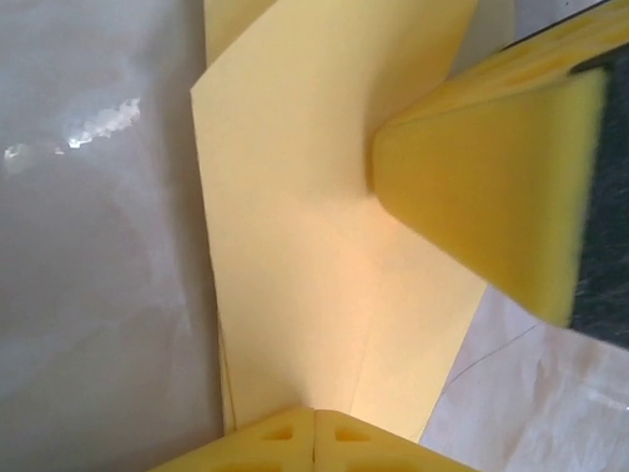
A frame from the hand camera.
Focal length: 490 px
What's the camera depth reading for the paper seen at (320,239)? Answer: 9.1 centimeters
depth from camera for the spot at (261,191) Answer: 8.1 centimeters
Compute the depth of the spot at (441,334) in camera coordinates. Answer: 12.2 centimeters
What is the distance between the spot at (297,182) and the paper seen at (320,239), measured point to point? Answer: 1.2 centimeters
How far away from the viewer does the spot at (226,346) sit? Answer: 8.0 centimeters
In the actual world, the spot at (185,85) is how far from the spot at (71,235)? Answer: 2.6 centimeters
